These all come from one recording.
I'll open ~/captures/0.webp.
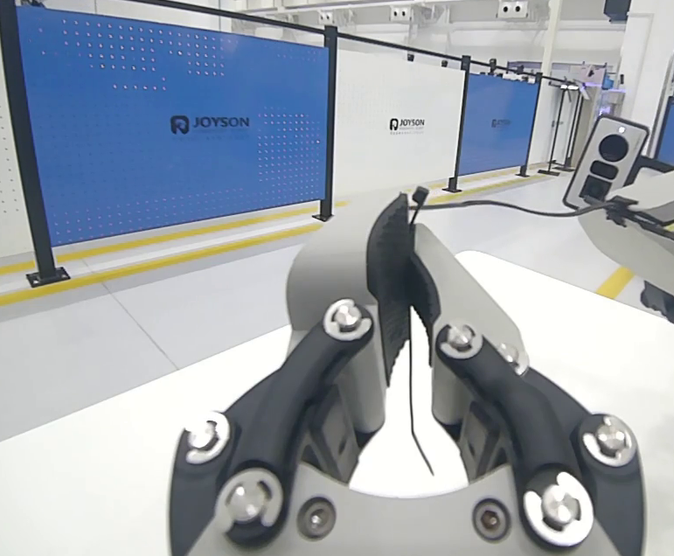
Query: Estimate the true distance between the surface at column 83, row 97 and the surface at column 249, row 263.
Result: About 0.95 m apart.
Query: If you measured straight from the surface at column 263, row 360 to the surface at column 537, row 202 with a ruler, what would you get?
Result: 3.30 m
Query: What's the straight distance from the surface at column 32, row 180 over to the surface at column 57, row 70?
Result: I'd say 0.41 m.
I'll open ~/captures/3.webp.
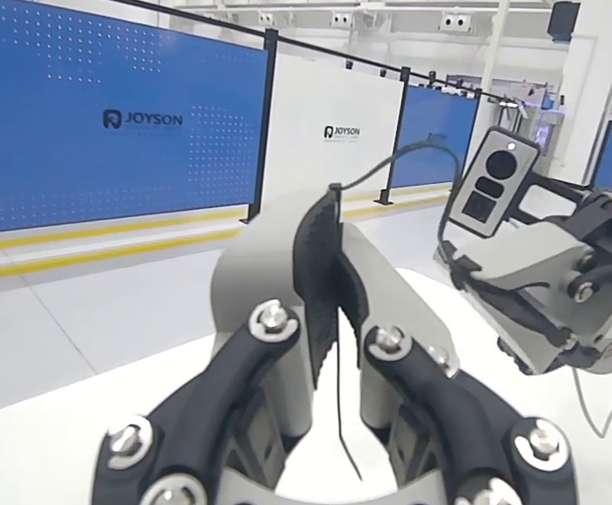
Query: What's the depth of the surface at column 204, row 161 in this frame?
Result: About 2.30 m.
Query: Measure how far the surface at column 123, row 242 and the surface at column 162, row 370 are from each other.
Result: I get 1.86 m.
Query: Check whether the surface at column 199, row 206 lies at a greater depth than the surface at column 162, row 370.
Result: yes
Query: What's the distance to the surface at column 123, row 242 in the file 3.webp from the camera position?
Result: Its depth is about 2.15 m.
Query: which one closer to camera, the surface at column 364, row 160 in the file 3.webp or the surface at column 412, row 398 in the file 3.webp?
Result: The closer one is the surface at column 412, row 398 in the file 3.webp.
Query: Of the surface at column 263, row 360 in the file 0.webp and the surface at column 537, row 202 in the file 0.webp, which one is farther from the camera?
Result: Looks like the surface at column 537, row 202 in the file 0.webp.
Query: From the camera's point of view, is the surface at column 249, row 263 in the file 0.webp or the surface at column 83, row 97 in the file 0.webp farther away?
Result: The surface at column 249, row 263 in the file 0.webp is more distant.
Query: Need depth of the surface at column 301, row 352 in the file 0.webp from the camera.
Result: About 0.09 m from the camera.
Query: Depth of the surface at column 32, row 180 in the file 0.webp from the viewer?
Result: Depth: 1.65 m.
